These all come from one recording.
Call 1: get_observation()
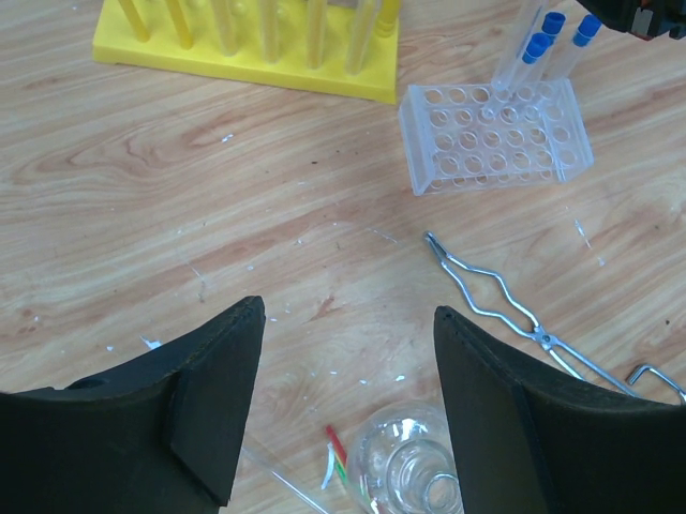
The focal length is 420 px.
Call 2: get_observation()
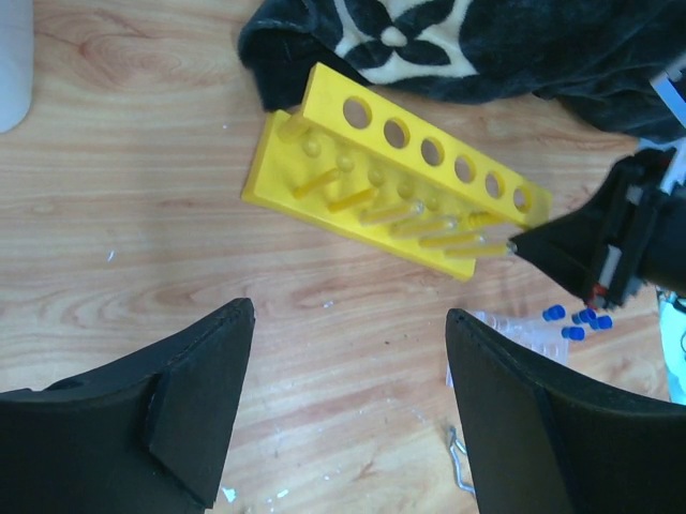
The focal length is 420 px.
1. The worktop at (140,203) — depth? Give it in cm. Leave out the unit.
29.0
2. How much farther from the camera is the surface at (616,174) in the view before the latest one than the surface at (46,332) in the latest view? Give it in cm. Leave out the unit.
9.4
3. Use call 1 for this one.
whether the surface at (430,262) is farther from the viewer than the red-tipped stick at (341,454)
yes
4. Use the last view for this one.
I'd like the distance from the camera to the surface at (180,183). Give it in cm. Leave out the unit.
30.4
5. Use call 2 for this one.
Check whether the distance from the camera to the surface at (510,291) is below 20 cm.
no
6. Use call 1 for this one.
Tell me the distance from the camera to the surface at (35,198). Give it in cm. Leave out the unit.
28.8
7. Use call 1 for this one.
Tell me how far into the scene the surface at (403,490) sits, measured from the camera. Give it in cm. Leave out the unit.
21.7
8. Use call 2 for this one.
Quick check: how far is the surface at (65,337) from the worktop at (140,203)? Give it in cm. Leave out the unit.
9.9
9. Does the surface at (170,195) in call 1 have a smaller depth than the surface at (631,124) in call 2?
yes
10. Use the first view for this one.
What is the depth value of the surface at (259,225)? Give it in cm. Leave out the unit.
30.4
